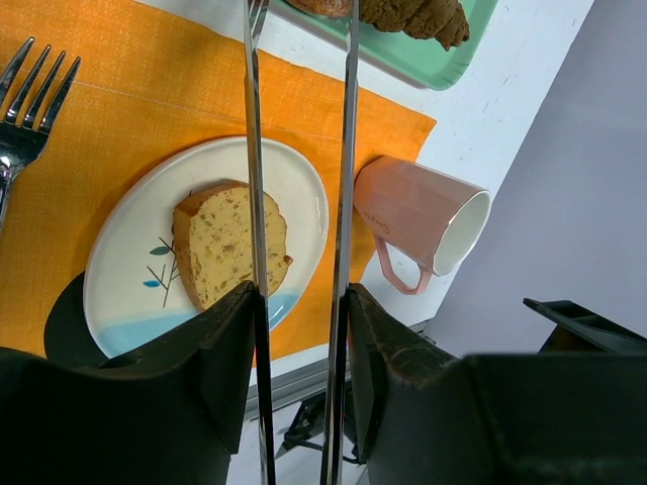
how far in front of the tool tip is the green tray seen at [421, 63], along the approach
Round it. In the pointing direction, the distance still to close between the jaws and the green tray seen at [421, 63] is 28 cm.
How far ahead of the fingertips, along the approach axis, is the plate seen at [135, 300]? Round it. Counting only the direction the gripper points, the plate seen at [135, 300] is ahead of the jaw tips by 6 cm.
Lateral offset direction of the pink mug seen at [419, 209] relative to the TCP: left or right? Compared with the jaws, the pink mug seen at [419, 209] is off to the right.
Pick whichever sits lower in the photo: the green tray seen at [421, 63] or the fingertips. In the photo, the fingertips appear lower than the green tray seen at [421, 63].
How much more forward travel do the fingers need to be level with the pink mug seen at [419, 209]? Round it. The axial distance from the jaws to the pink mug seen at [419, 209] is 15 cm.
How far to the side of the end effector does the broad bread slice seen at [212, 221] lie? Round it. Relative to the jaws, the side-to-side position of the broad bread slice seen at [212, 221] is 6 cm to the left.
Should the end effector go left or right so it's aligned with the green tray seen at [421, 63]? The side of the gripper that the green tray seen at [421, 63] is on is the right.
